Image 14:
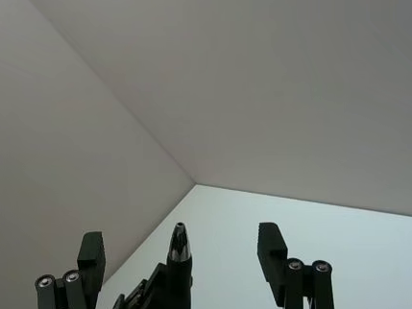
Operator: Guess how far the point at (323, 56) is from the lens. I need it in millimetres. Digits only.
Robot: 337
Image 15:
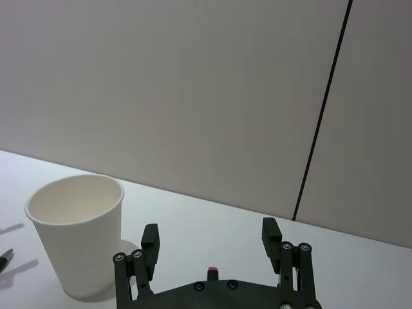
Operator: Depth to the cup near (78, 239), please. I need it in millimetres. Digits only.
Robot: 230
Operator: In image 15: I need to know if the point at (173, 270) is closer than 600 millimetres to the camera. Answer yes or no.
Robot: yes
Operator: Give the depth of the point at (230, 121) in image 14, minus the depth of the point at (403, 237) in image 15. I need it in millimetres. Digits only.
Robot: 184
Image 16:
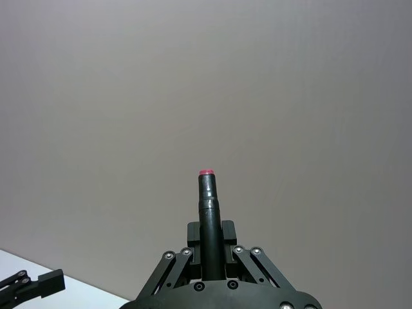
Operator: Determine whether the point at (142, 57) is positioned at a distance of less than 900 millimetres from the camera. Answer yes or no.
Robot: yes
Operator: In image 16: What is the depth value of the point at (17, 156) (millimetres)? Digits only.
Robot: 561
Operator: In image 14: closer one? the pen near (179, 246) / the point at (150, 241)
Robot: pen near (179, 246)
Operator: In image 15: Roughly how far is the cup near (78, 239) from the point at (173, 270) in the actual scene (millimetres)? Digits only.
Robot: 144
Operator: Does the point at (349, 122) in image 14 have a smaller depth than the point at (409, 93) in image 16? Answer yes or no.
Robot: no
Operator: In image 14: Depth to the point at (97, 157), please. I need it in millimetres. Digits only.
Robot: 857
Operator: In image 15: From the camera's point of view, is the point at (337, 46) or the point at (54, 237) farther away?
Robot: point at (337, 46)
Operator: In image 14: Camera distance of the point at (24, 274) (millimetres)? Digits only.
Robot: 782
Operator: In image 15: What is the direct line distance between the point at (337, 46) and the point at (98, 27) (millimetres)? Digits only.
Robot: 338
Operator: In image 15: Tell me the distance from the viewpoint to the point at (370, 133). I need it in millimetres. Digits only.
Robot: 332
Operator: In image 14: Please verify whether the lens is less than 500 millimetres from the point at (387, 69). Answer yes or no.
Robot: yes
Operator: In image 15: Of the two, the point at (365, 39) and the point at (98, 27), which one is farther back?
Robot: point at (98, 27)
